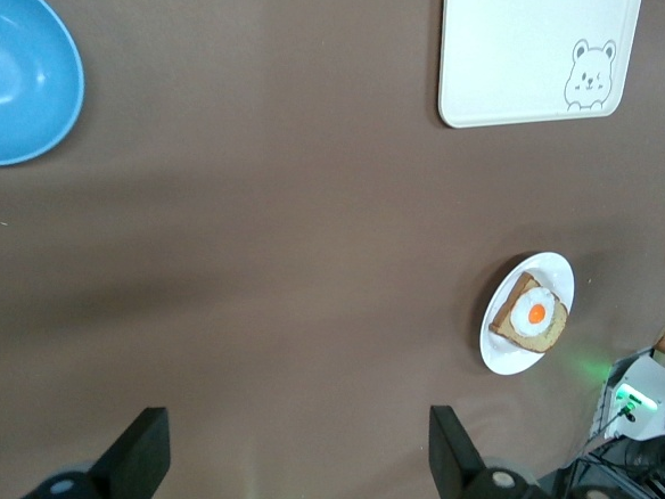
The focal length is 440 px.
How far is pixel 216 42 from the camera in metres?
0.415

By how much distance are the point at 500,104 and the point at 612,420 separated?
826 millimetres

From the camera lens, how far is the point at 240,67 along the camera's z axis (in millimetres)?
431

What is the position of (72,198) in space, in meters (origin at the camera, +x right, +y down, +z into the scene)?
(-0.236, -0.046, 0.395)

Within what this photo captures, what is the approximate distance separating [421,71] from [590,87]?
0.328 meters

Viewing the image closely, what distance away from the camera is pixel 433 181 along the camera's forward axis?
59.3 centimetres

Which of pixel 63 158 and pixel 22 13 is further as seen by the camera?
pixel 63 158

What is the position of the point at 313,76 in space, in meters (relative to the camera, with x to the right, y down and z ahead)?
(-0.020, -0.184, 0.469)

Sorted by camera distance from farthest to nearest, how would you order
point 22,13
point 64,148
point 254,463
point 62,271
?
1. point 254,463
2. point 62,271
3. point 64,148
4. point 22,13

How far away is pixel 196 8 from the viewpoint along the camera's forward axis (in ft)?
1.304

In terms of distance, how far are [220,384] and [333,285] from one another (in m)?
0.183

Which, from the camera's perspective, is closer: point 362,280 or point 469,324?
point 362,280

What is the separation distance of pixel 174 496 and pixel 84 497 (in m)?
0.533

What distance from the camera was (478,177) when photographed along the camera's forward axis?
0.629m

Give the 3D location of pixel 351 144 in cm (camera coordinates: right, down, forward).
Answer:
(2.2, -12.3, 51.6)

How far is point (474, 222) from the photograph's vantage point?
654 mm

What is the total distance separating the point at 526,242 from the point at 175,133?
22.39 inches

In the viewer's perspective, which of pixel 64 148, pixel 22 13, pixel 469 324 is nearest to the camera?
pixel 22 13

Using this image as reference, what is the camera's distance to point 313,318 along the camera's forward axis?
56.6cm

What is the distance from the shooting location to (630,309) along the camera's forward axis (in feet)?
3.198

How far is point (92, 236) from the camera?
0.413m

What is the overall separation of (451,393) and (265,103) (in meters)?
0.568

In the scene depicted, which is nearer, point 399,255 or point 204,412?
point 204,412
